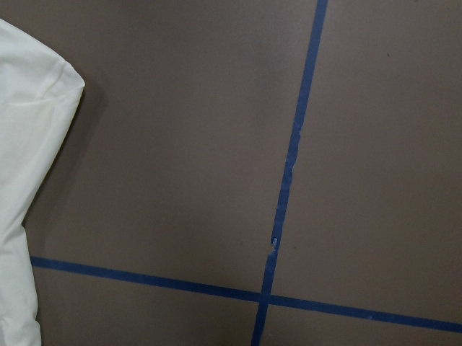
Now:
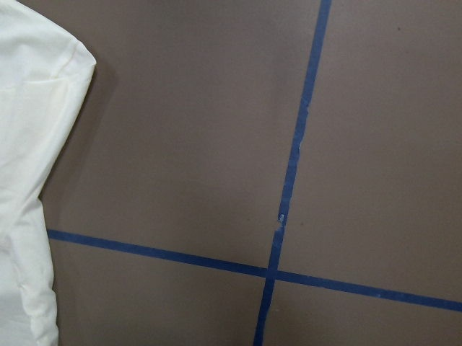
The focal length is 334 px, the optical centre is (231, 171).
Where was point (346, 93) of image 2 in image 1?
[338, 117]
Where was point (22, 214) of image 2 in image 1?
[4, 242]
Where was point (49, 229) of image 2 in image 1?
[33, 257]
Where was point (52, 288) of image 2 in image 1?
[36, 319]
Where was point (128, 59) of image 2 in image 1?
[117, 81]
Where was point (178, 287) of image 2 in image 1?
[170, 314]
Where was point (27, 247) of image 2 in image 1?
[9, 277]
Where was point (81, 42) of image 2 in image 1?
[69, 63]
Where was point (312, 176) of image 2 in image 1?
[305, 200]
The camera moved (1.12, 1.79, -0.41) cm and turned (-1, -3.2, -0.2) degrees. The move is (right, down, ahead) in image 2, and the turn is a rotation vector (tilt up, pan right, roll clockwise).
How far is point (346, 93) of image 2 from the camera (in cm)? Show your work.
Match in image 1: (338, 117)
Lens distortion: small
With the camera's turn undone = (338, 117) rotated by (1, 3.2, 0.2) degrees = (360, 110)
Shift in y = 110 - 93 = 17 px
Pixels from centre = 110 - 171 = -61 px
Depth = (focal length * move down - pixels from centre * move ahead) / shift = (334 * 1.79 - (-61) * (-0.41)) / 17 = (597.86 - 25.01) / 17 = 572.85 / 17 = 33.7 cm
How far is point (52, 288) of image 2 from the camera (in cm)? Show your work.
Match in image 1: (36, 319)
Lens distortion: small
With the camera's turn undone = (36, 319) rotated by (1, 3.2, 0.2) degrees = (61, 307)
Shift in y = 307 - 288 = 19 px
Pixels from centre = 307 - 171 = 136 px
Depth = (focal length * move down - pixels from centre * move ahead) / shift = (334 * 1.79 - 136 * (-0.41)) / 19 = (597.86 - (-55.76)) / 19 = 653.62 / 19 = 34.4 cm
